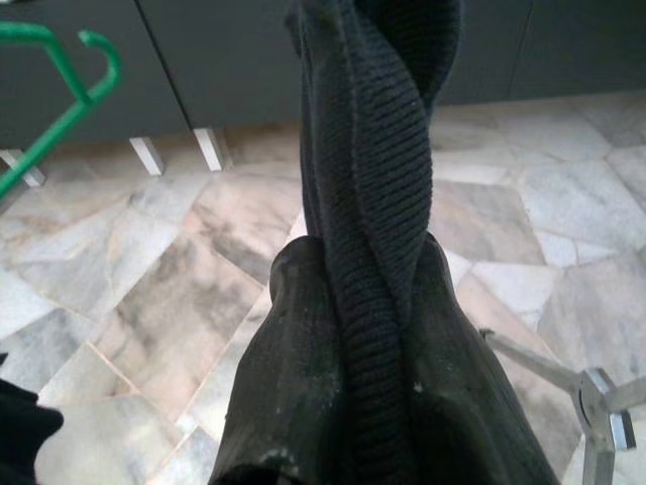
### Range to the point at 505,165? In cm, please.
107.6 cm

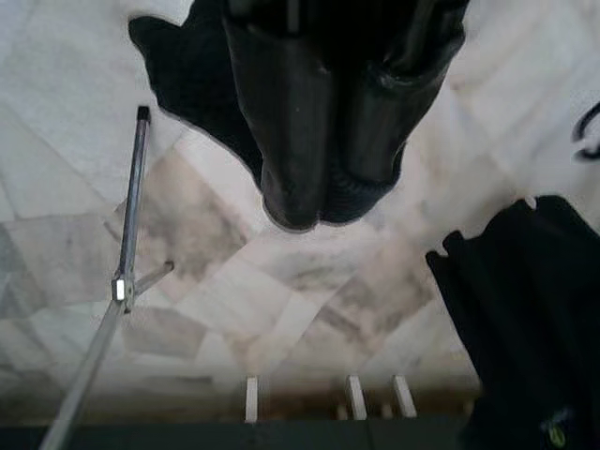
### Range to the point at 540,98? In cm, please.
84.0 cm

